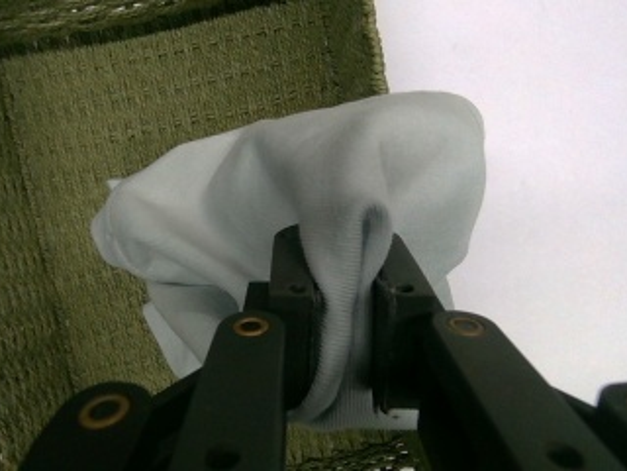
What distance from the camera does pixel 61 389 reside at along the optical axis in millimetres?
303

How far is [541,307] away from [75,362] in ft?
1.249

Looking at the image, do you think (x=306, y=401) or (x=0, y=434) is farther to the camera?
(x=0, y=434)

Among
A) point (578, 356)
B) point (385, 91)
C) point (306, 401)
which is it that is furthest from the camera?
point (578, 356)

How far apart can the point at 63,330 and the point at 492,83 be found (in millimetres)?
391

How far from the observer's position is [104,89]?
1.018ft

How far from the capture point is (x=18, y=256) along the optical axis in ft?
0.923

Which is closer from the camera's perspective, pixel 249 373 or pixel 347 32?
pixel 249 373

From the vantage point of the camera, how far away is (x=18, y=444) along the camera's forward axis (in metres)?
0.245

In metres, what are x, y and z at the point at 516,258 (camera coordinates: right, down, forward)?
(0.166, 0.019, 0.358)

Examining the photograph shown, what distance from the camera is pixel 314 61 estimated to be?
1.064 feet

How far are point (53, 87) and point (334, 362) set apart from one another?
32.6cm

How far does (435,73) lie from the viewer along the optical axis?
0.341 m

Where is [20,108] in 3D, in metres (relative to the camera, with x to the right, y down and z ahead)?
(-0.220, -0.095, 0.306)

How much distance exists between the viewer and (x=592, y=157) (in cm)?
35.9

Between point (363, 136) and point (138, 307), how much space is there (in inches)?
10.76

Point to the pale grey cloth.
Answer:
(287, 214)

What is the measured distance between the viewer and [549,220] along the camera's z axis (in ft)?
1.178
